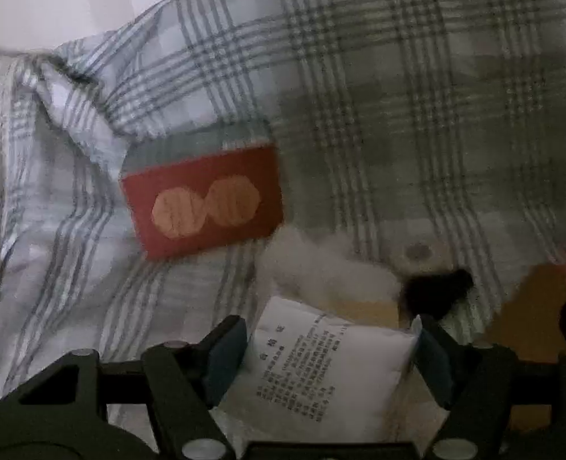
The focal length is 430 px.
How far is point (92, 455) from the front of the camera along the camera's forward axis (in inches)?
2.24

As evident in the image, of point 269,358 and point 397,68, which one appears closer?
point 269,358

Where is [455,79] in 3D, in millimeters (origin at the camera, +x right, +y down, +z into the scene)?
(158, -142, 354)

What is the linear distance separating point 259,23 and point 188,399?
0.36m

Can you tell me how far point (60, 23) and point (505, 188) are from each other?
53.4cm

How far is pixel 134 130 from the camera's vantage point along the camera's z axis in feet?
1.33

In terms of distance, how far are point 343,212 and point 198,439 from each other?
0.36m

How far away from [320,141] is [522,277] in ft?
0.75

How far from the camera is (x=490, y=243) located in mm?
352

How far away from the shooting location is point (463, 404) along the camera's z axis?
2.77 inches

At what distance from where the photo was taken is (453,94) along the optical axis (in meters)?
0.36

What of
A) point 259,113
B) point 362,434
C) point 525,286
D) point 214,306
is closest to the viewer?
point 362,434

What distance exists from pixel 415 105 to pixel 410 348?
306mm

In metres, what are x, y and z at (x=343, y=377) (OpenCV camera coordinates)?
(0.018, 0.045, 0.123)

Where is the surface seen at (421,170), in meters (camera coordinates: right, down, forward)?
(0.139, -0.060, 0.409)

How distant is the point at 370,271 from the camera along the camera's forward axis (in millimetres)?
319

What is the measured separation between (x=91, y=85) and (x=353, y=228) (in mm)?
323

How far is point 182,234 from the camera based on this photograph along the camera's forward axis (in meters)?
0.38

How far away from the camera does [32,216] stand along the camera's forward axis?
0.36m

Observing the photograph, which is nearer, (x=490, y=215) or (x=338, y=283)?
(x=338, y=283)

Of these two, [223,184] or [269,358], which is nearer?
[269,358]

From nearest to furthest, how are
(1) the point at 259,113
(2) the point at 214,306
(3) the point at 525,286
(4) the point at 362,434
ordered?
1. (4) the point at 362,434
2. (3) the point at 525,286
3. (2) the point at 214,306
4. (1) the point at 259,113

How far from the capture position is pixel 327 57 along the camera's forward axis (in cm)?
36.8
